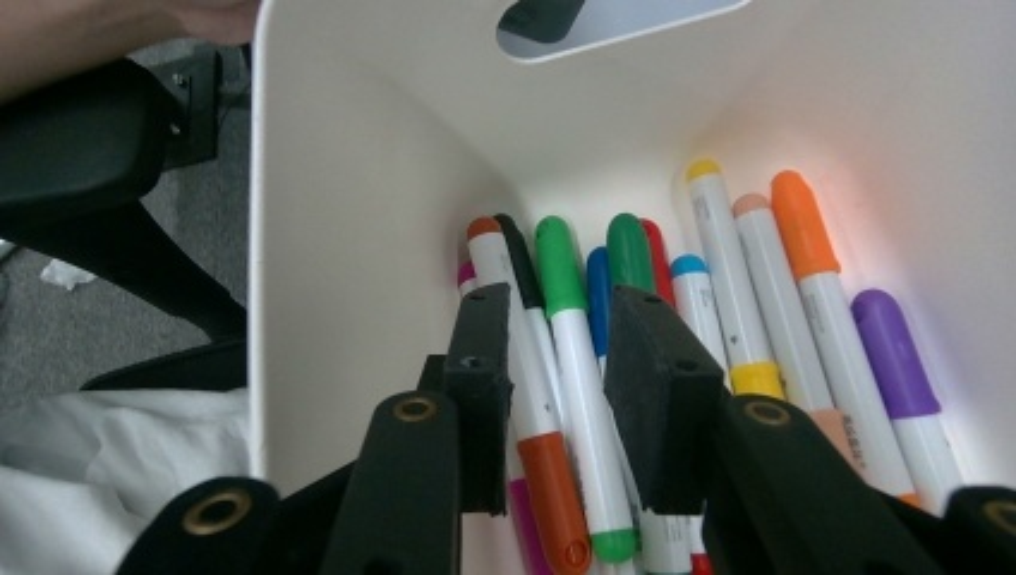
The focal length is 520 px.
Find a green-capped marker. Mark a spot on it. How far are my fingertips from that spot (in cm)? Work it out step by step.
Where the fingertips would meet: at (548, 328), depth ~ 11.2 cm
Green-capped marker: at (629, 257), depth ~ 19.6 cm
Ahead = object depth - fingertip depth = 19.6 - 11.2 = 8.4 cm
Right of the fingertips ~ 3.7 cm
Down from the fingertips ~ -2.0 cm
Total distance = sqrt(ahead**2 + right**2 + down**2) = sqrt(8.4**2 + 3.7**2 + (-2.0)**2) = 9.4 cm
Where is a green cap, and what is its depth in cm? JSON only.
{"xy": [554, 247], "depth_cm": 20.7}
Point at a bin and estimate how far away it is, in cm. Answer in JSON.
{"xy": [420, 132], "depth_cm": 16.2}
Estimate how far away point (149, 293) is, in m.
0.418
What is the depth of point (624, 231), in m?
0.200
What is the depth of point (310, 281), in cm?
9.7
